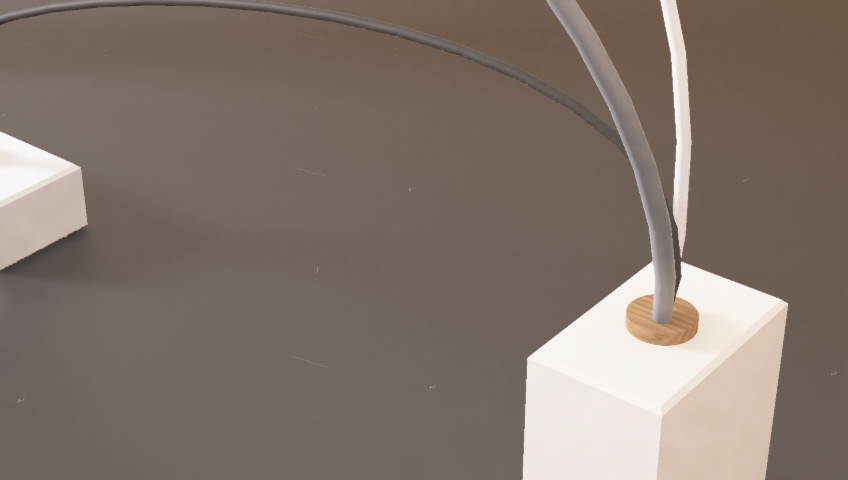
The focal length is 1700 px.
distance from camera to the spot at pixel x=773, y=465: 680 mm.
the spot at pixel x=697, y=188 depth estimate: 876 mm.
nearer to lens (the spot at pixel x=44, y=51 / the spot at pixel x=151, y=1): The spot at pixel x=151, y=1.
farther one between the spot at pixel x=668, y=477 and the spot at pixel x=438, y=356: The spot at pixel x=438, y=356.
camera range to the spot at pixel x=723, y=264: 812 mm.
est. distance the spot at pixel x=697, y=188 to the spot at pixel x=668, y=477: 328 mm.
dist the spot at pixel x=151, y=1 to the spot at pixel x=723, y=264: 304 mm.
